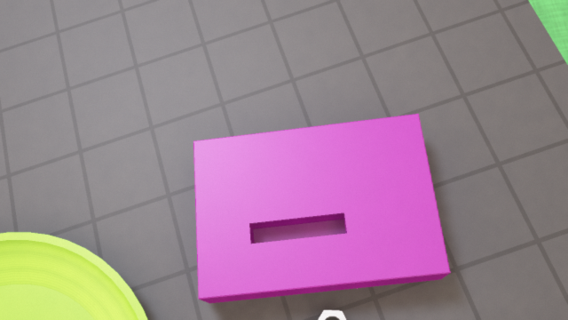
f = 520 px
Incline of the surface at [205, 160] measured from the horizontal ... 0 deg
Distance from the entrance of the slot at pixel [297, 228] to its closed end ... 1.4 centimetres
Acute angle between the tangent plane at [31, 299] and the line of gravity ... 90 deg
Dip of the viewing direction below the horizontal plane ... 69 deg
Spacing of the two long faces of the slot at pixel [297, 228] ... 1.1 centimetres
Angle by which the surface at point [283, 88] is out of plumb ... 90 deg
